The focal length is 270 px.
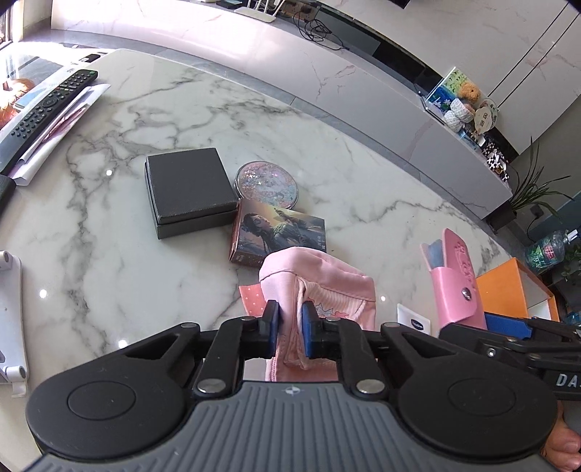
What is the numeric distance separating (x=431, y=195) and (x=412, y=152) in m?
1.007

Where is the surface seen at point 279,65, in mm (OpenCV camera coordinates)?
(-62, -841, 1086)

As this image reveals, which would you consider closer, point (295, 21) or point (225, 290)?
point (225, 290)

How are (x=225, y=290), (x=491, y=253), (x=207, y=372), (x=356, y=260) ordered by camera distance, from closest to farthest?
(x=207, y=372) → (x=225, y=290) → (x=356, y=260) → (x=491, y=253)

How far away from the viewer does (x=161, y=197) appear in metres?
0.197

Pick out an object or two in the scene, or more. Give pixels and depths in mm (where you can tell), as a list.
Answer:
- picture-printed box (280, 229): 239 mm
- black box (189, 185): 212 mm
- marble table (145, 272): 195 mm
- white stand (11, 301)
- remote (47, 105)
- pink cloth pouch (327, 283): 150 mm

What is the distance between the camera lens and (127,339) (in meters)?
0.164

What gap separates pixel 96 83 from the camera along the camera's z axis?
0.869ft

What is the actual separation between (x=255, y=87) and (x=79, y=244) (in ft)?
3.897

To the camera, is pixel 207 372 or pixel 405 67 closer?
pixel 207 372

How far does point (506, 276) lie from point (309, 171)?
0.891ft

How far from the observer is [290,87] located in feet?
3.855

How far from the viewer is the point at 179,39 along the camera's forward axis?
3.346 feet

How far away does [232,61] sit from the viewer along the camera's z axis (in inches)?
43.49

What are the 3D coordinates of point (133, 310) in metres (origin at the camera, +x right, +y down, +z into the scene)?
(-0.120, 0.051, 0.176)

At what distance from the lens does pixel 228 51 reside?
41.78 inches

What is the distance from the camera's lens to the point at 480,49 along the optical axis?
895 millimetres

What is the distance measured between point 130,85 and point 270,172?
0.833 ft
